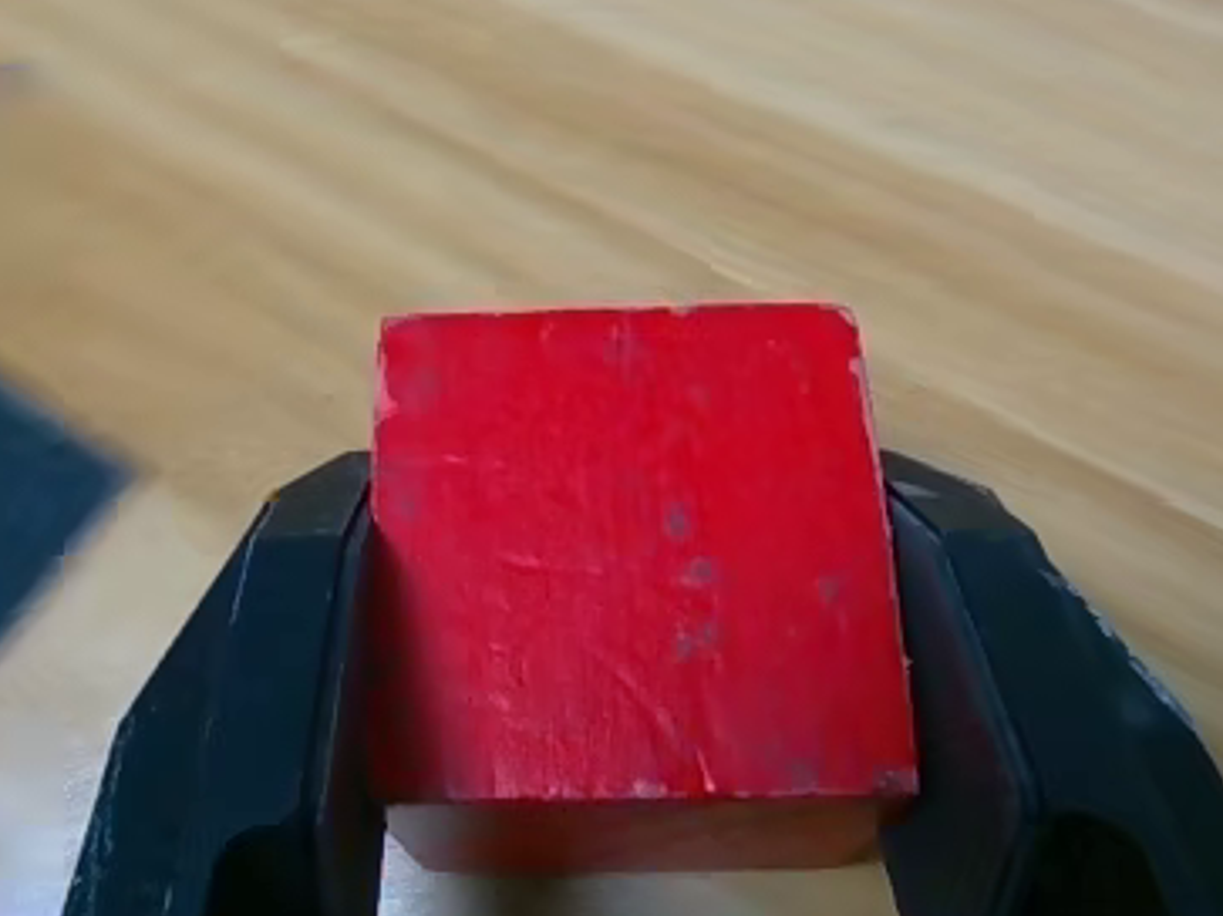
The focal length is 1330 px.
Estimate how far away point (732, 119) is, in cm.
16.2
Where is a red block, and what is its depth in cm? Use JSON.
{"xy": [641, 668], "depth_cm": 10.0}
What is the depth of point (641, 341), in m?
0.112
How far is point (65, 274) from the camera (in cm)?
16.7
